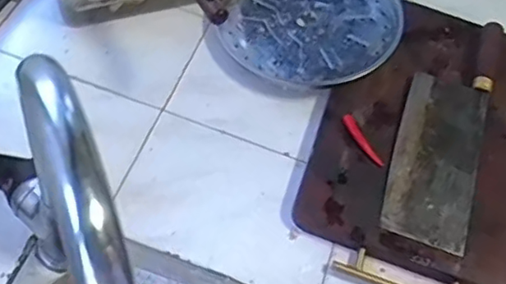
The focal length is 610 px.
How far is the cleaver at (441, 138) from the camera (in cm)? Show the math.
Endpoints: (491, 22), (450, 255)
Real size ≈ 26.2 cm
Size in the image = √((491 − 450)² + (255 − 22)²) = 237 px
Distance from the camera = focal length × real size / size in the image = 610 × 26.2 / 237 = 67.4 cm
